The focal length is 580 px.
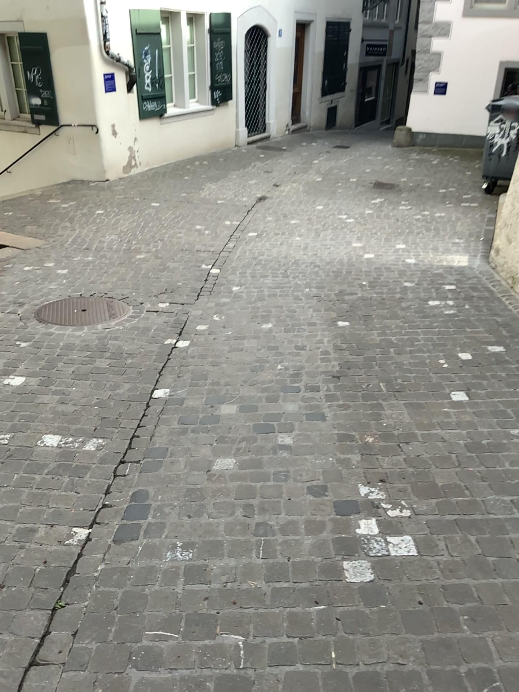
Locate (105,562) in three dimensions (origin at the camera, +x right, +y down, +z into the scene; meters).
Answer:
(-0.54, 0.79, 2.04)

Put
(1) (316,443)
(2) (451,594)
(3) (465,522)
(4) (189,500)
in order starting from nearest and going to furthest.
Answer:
(2) (451,594)
(3) (465,522)
(4) (189,500)
(1) (316,443)

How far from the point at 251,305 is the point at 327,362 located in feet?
4.15

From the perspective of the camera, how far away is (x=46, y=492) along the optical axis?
95.3 inches

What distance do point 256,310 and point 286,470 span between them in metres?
2.20

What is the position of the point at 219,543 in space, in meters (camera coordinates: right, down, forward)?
(-0.15, 0.76, 2.13)

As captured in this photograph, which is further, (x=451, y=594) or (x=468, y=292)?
(x=468, y=292)

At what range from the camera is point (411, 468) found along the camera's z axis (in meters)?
2.56

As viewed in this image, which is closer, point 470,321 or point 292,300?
point 470,321

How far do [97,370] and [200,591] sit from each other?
6.42 feet

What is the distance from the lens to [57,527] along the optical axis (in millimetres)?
2207

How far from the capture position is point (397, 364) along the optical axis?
3600 millimetres

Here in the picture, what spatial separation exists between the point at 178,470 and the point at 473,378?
1.81m

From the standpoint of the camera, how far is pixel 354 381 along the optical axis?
3404 millimetres

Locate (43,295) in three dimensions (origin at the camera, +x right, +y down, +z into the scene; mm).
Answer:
(-1819, -371, 4871)

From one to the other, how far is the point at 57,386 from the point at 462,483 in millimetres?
2249

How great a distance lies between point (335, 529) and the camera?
2.18 m

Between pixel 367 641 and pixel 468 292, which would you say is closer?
pixel 367 641

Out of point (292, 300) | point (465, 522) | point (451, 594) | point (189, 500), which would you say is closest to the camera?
point (451, 594)

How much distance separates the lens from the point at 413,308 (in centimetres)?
457

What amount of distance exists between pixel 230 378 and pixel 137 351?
29.5 inches

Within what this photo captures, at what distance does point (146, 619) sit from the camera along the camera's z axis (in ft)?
5.93

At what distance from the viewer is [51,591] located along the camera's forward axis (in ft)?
6.27
